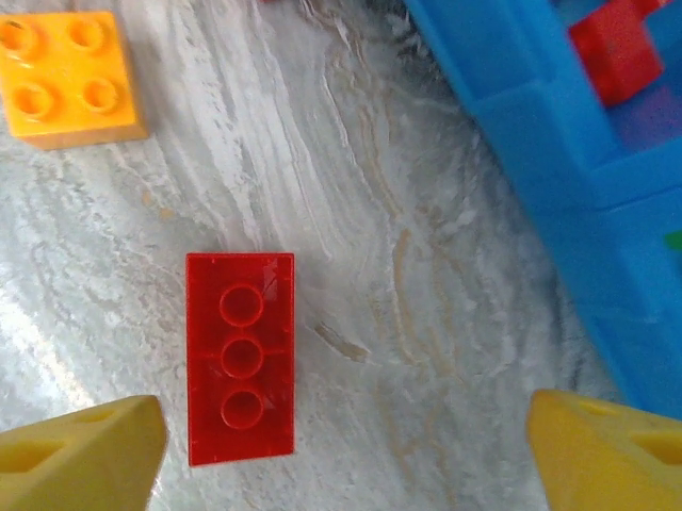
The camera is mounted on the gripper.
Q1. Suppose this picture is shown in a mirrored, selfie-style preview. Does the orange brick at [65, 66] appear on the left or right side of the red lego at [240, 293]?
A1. Right.

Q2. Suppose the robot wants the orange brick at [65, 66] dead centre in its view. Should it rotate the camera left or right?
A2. Left.

